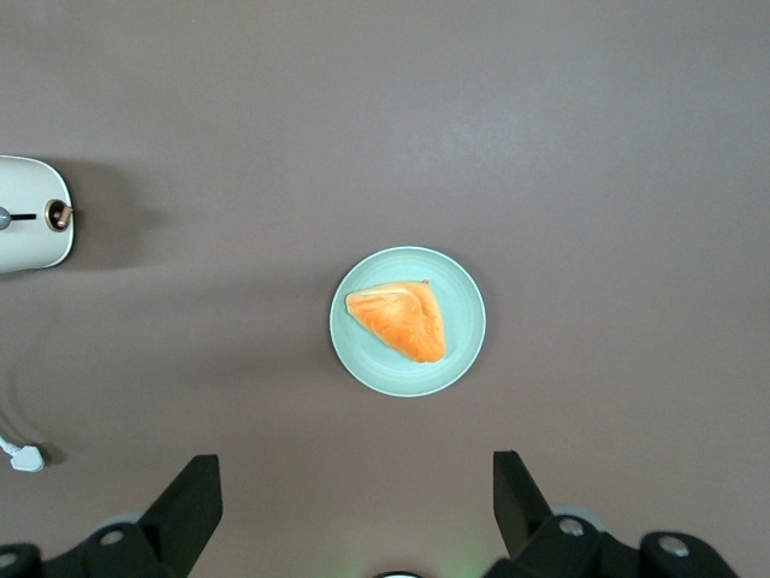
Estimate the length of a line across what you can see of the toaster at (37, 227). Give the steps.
Actual size ≈ 13.1 cm
Opposite edges: (37, 160), (37, 269)
Apparent size = 269 - 160 = 109 px
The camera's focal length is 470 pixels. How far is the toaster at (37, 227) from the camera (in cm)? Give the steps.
Depth = focal length · actual size / apparent size = 470 · 13.1 / 109 = 56.5 cm
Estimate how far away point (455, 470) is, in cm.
66.1
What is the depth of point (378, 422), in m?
0.65
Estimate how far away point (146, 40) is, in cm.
55.9
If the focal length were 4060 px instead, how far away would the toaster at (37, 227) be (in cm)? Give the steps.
Depth = focal length · actual size / apparent size = 4060 · 13.1 / 109 = 487.9 cm
